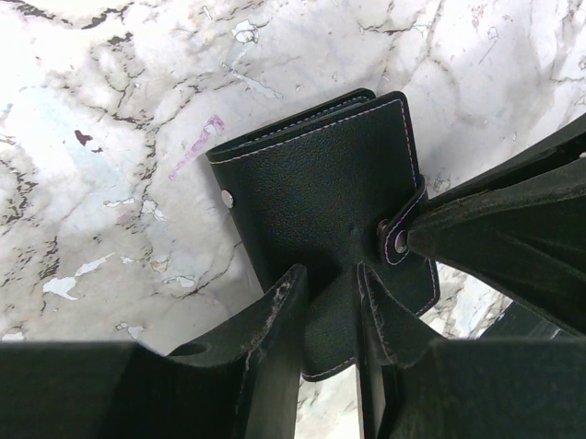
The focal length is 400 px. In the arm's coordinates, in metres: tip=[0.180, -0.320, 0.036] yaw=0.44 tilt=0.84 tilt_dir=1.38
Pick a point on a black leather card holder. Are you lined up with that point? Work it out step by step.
Black leather card holder: pixel (319, 174)
Where the gripper would land if lowered vertically: (321, 267)
Error right in the image ≈ -0.002 m
Error up in the image ≈ 0.036 m
Image right, in the arm's axes = (cos(yaw), sin(yaw)) = (cos(0.44), sin(0.44)) = (0.905, 0.426)
Image up, in the arm's axes = (-sin(yaw), cos(yaw)) = (-0.426, 0.905)
Move = error right × image right + error up × image up = -0.002 × (0.905, 0.426) + 0.036 × (-0.426, 0.905) = (-0.017, 0.032) m
Target = tip + move = (0.180, -0.320) + (-0.017, 0.032) = (0.163, -0.288) m
Distance to move = √((-0.017)² + 0.032²) = 0.036 m
Lined up (within 0.02 m)? 0.036 ≥ 0.02, so no
